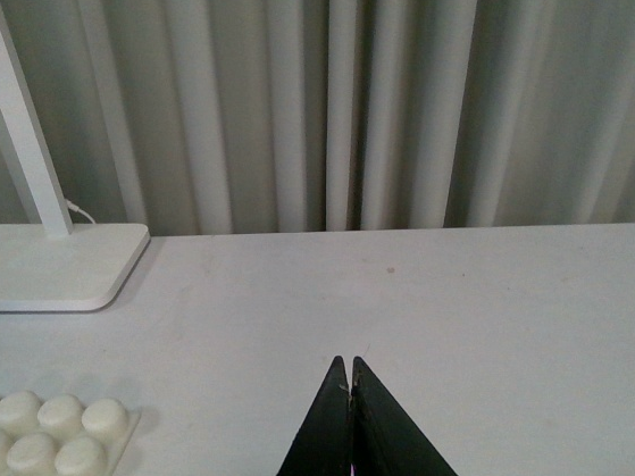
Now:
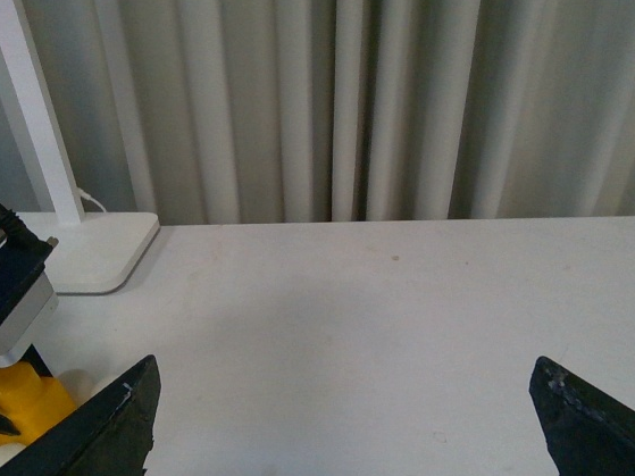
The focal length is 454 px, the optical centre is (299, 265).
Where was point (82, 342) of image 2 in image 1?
[69, 365]
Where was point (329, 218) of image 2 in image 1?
[324, 226]
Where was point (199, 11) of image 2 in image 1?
[187, 18]
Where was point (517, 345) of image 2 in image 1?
[516, 364]
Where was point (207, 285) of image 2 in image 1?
[198, 301]
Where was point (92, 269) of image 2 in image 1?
[80, 286]
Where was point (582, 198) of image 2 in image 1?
[579, 204]
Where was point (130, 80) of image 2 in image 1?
[117, 88]
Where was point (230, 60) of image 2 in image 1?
[220, 67]
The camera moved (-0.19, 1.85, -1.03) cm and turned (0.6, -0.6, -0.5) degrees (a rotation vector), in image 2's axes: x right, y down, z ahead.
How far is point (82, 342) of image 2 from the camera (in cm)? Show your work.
In image 1: (69, 365)
Lens distortion: small
Corrected for the turn = (69, 365) rotated by (-0.6, 0.6, 0.5) degrees = (74, 367)
Shift in y = 367 - 342 = 25 px
Pixels from centre = 367 - 265 = 102 px
Depth = (focal length * move down - pixels from centre * move ahead) / shift = (454 * 1.85 - 102 * (-1.03)) / 25 = (839.9 - (-105.06)) / 25 = 944.96 / 25 = 37.8 cm
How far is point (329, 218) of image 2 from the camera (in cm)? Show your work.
In image 1: (324, 226)
Lens distortion: small
Corrected for the turn = (324, 226) rotated by (-0.6, 0.6, 0.5) degrees = (329, 231)
Shift in y = 231 - 218 = 13 px
Pixels from centre = 231 - 265 = -34 px
Depth = (focal length * move down - pixels from centre * move ahead) / shift = (454 * 1.85 - (-34) * (-1.03)) / 13 = (839.9 - 35.02) / 13 = 804.88 / 13 = 61.9 cm
